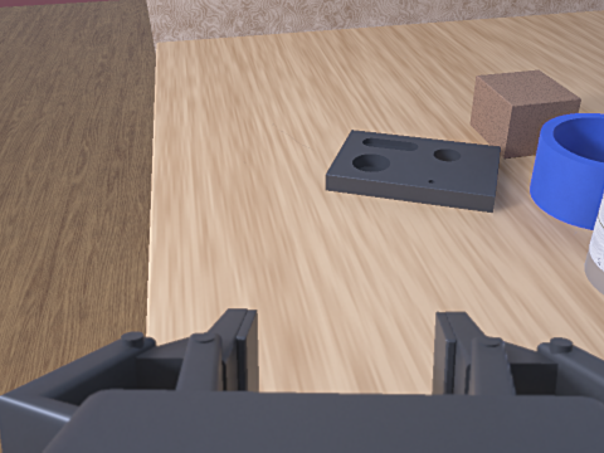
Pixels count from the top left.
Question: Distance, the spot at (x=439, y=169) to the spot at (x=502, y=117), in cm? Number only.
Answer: 8.1

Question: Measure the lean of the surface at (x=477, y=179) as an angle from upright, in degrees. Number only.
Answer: 90

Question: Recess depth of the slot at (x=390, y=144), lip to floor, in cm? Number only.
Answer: 0.5

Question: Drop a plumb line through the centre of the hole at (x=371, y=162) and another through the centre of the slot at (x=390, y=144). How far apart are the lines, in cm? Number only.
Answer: 3.6

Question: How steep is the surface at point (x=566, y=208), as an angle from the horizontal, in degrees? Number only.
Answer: 90

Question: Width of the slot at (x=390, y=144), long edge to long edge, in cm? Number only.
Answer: 1.6

